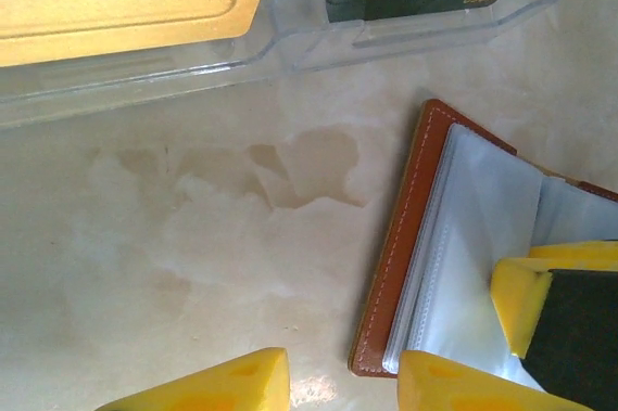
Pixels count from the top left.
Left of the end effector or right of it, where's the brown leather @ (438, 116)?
right
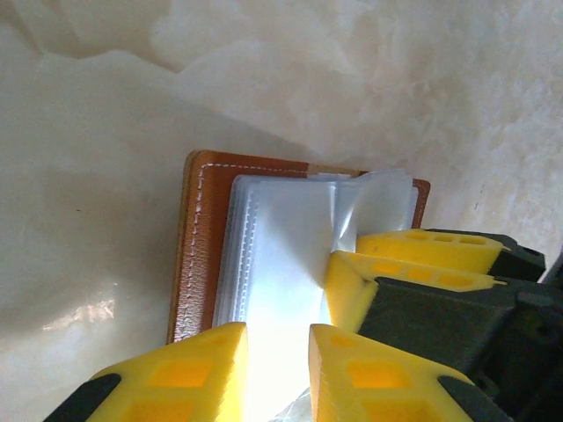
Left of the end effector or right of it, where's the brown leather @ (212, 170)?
left
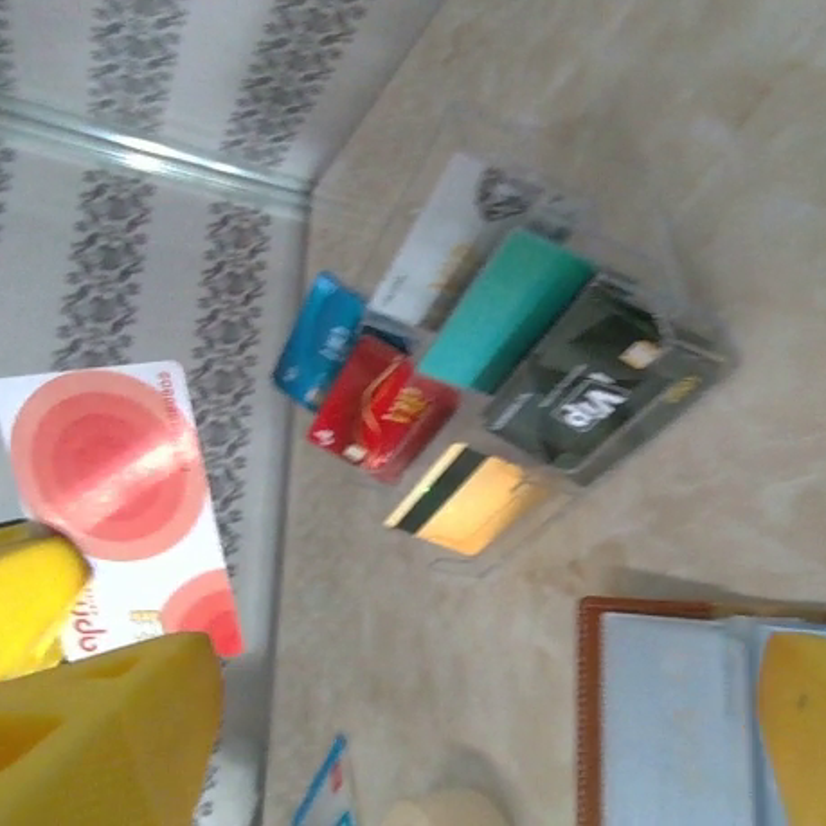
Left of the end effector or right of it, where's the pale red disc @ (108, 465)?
left
